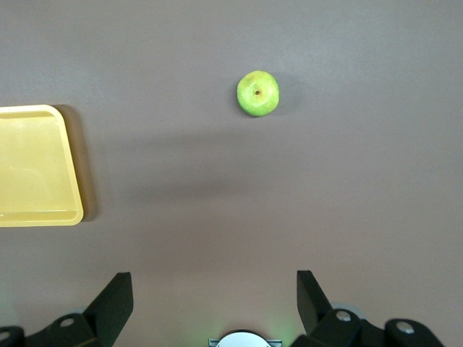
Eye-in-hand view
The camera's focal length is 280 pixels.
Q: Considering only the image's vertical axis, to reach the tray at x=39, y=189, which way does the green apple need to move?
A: Down
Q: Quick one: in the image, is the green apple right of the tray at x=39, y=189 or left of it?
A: Right
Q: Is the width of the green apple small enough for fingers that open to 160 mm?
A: Yes
